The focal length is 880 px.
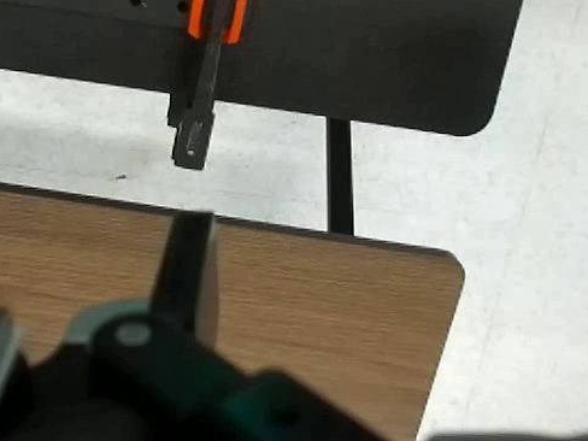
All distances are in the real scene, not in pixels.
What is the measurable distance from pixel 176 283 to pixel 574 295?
4.566ft

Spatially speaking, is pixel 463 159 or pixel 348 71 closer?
pixel 348 71

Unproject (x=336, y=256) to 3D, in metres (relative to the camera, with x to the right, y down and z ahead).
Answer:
(0.029, 0.023, 0.598)

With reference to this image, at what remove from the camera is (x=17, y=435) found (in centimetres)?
10.9

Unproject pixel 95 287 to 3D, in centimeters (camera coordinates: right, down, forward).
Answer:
(-13.3, 4.4, 60.3)

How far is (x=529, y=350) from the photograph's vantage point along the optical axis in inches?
57.82

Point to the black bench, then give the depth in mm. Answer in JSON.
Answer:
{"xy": [407, 11], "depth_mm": 517}

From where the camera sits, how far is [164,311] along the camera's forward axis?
12.5 cm

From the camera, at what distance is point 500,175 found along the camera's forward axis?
1.340 m

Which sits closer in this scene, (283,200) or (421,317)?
(421,317)

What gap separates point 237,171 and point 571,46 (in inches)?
20.67

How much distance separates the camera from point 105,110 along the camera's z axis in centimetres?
127.1

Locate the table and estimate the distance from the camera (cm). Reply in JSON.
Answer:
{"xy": [323, 301], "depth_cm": 61.2}

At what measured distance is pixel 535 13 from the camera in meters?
1.241

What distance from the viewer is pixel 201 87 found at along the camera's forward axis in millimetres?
473

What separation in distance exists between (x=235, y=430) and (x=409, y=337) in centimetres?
55.0

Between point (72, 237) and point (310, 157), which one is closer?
point (72, 237)

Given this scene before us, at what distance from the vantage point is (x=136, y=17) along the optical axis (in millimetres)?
486

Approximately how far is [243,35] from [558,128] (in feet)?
2.989
